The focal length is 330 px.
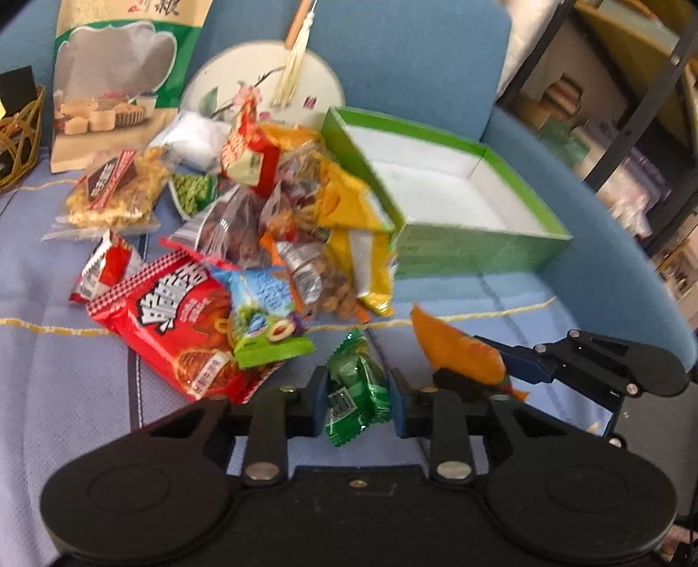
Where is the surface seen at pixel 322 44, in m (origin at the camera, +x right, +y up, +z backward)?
(-0.044, 0.300, -0.292)

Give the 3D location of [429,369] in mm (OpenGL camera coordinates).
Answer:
(52, -52, -236)

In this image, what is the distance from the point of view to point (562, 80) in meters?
0.46

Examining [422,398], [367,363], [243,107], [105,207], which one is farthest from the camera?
[243,107]

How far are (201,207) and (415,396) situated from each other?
207 millimetres

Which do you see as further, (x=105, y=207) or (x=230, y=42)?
(x=230, y=42)

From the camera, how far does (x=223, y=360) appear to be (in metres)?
0.16

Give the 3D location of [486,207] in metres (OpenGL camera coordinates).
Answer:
(0.198, 0.144, -0.464)

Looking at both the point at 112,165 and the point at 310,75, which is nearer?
the point at 112,165

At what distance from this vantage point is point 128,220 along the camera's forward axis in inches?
7.16

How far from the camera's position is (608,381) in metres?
0.13

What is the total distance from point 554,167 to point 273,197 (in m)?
0.40

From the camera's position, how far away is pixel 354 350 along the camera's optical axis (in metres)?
0.15

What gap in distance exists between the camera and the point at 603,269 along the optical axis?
322 mm

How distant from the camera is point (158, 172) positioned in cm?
21.5

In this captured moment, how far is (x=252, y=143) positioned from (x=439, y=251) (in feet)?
0.59

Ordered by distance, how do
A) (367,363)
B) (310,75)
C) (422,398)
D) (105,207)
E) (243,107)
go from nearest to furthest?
(422,398) < (367,363) < (105,207) < (243,107) < (310,75)

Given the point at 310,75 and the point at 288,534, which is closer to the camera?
the point at 288,534

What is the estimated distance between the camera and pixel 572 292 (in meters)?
0.36

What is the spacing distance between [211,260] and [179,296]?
0.03 m

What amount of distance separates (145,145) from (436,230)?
0.29m

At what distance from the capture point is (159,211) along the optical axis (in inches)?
8.90

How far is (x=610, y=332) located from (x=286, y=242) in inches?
15.12
